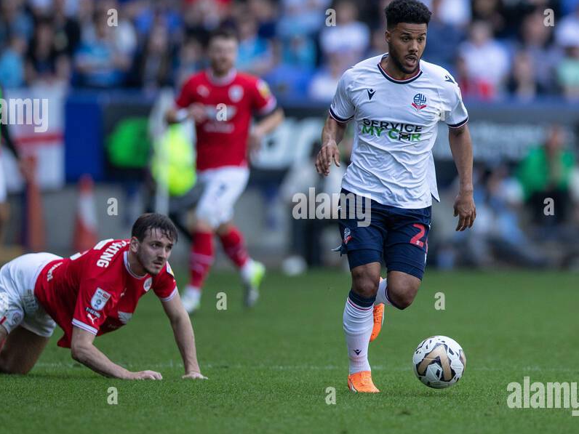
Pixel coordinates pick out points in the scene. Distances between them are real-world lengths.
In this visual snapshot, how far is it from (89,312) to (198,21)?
13.4 m

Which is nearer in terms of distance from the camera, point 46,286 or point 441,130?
point 46,286

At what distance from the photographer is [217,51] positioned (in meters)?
11.9

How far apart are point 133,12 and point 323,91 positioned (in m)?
3.40

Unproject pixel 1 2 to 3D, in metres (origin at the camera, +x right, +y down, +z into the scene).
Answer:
(-4.45, -3.31, 20.90)

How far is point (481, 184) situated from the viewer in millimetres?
18935

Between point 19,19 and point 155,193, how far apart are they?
425 cm

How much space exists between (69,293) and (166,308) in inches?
21.5

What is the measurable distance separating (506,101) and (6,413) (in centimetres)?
1347

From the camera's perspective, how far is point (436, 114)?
24.2 feet

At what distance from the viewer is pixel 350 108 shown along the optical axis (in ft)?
24.3

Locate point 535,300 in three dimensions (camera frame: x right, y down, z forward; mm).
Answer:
(2599, 883, 14076)

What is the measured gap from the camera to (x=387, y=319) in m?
12.1

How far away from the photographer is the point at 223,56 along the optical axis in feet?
38.9

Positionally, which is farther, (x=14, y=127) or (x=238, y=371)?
(x=14, y=127)

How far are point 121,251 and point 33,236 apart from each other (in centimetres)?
1204

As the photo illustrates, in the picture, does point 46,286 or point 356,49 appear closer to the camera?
point 46,286

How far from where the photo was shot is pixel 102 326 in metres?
7.49

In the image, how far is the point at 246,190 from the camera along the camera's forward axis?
19.1 metres

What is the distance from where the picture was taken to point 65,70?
19.6 metres

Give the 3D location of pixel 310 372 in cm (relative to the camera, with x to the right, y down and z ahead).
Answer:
(13, 97, 836)
